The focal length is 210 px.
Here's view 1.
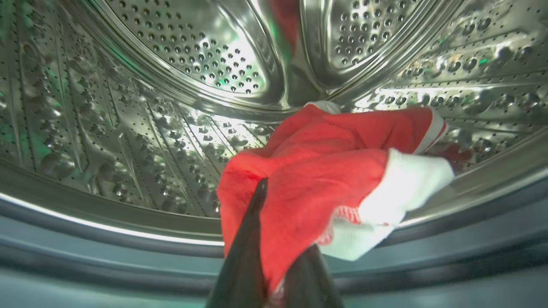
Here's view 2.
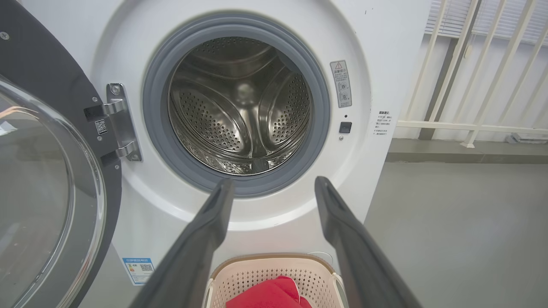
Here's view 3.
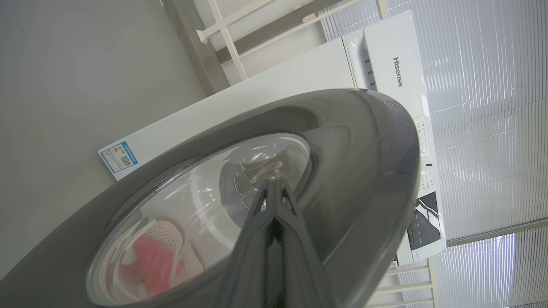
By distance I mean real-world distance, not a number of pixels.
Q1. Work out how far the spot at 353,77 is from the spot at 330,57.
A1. 5.8 cm

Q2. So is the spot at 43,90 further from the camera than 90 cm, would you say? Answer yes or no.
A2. No

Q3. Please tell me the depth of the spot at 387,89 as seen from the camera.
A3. 40.4 cm

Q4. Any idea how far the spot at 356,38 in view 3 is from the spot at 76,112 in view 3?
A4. 72.2 cm

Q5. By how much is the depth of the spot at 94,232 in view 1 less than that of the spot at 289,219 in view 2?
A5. 32.4 cm

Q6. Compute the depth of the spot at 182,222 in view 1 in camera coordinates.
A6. 17.0 cm

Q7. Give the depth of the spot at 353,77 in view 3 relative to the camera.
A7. 39.6 cm

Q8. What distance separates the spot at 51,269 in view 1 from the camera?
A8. 12.0 cm

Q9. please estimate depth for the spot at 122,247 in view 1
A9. 14.8 cm

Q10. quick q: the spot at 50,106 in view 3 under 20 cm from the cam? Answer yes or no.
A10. No

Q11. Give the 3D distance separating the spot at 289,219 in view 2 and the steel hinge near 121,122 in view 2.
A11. 37.4 cm

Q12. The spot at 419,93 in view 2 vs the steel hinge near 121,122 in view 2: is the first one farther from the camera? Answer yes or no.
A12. Yes

